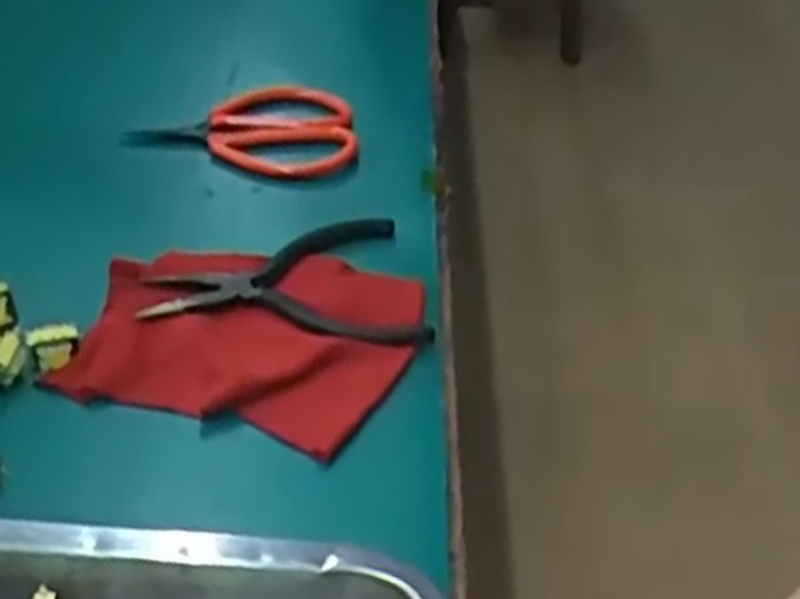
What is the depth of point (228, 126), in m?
0.569
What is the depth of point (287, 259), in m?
0.492
